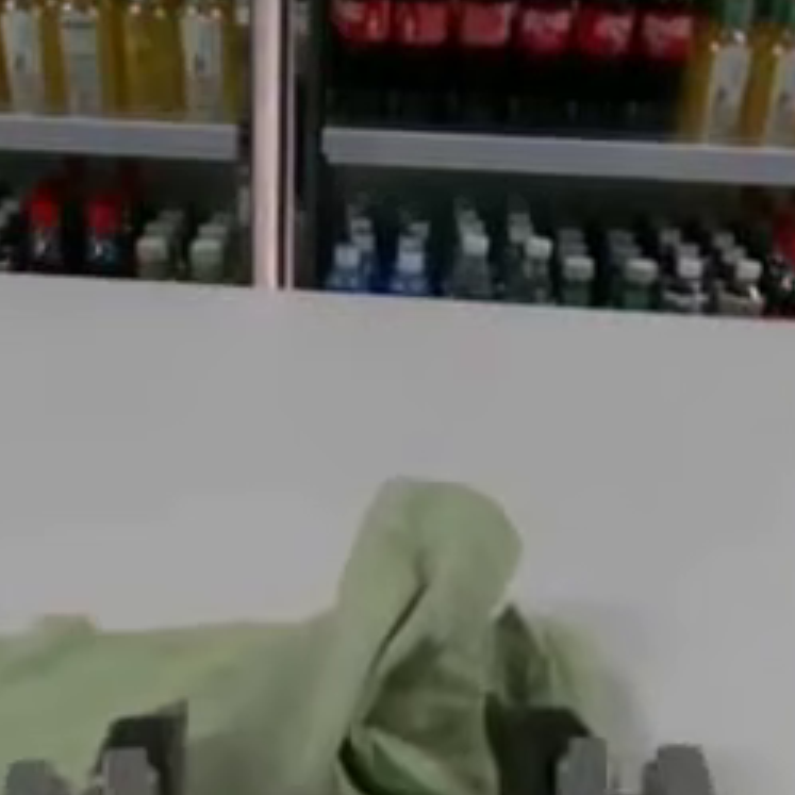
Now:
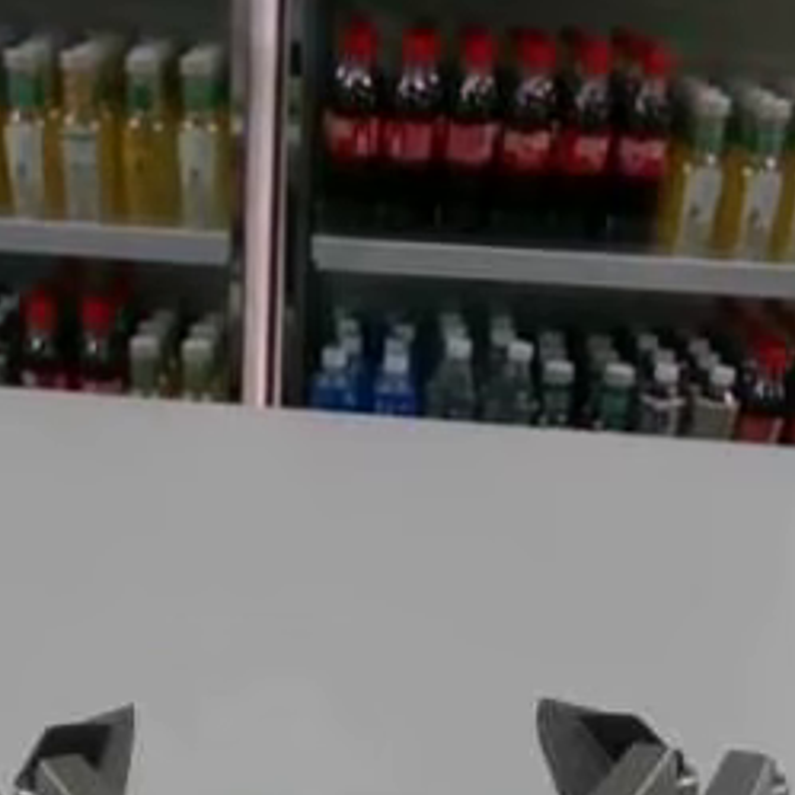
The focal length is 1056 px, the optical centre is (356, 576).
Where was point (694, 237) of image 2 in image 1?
[720, 122]
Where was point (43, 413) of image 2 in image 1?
[50, 300]
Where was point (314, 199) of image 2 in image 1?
[324, 89]
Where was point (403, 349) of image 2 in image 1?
[418, 247]
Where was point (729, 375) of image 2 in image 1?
[755, 269]
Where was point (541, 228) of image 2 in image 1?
[561, 115]
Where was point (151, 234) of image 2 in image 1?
[156, 128]
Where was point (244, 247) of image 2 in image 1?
[252, 142]
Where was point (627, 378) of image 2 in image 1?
[648, 274]
